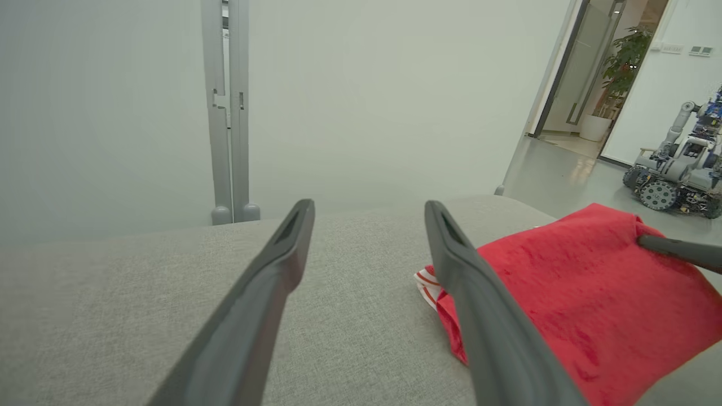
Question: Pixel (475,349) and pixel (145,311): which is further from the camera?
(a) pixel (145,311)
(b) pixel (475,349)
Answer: (a) pixel (145,311)

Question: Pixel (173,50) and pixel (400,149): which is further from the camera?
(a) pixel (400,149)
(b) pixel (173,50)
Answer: (a) pixel (400,149)

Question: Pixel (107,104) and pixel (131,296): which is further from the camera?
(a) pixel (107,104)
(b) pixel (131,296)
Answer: (a) pixel (107,104)

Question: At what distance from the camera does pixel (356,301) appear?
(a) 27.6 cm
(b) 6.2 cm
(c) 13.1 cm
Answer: (a) 27.6 cm

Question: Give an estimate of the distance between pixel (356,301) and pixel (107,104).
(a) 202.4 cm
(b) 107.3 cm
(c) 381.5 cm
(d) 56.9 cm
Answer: (d) 56.9 cm

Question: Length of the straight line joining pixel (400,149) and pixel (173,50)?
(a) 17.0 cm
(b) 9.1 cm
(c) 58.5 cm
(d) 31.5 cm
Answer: (c) 58.5 cm

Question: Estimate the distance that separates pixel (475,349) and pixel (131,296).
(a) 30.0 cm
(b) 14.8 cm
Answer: (a) 30.0 cm

